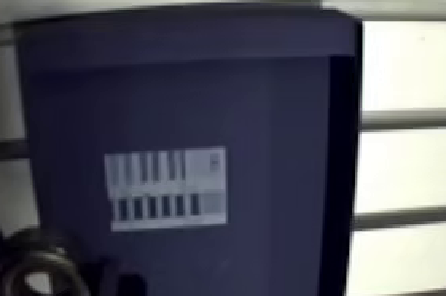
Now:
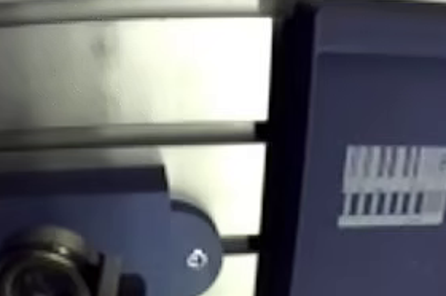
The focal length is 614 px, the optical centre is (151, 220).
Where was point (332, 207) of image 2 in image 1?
[102, 214]
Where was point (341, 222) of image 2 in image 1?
[114, 226]
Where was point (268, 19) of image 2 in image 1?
[11, 47]
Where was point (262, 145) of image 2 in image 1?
[25, 160]
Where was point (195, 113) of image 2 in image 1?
out of view
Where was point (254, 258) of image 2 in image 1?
hidden
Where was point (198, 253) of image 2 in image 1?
out of view
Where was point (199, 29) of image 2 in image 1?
out of view
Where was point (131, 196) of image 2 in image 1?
out of view
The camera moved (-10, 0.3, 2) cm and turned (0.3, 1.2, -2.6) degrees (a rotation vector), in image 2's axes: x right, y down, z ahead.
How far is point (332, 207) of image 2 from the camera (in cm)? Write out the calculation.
In image 1: (102, 214)
Lens distortion: too large to triangulate
Estimated depth ≈ 24.3 cm
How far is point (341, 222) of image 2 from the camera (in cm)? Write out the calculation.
In image 1: (114, 226)
Lens distortion: too large to triangulate
Estimated depth ≈ 24.6 cm
